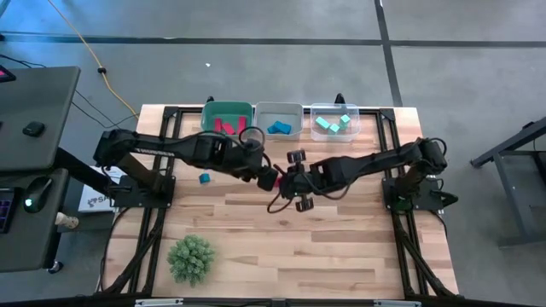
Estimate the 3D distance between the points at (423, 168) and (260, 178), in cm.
40.3
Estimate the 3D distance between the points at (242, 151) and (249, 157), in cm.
2.4
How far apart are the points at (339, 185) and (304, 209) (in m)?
0.192
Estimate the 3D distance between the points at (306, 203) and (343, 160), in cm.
20.9
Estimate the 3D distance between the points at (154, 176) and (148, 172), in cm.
3.5
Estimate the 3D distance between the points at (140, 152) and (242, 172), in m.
0.253
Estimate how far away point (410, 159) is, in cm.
62.7
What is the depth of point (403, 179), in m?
0.891
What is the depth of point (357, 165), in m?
0.647
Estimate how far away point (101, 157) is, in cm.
66.7
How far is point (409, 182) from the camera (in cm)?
84.0
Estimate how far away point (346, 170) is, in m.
0.643
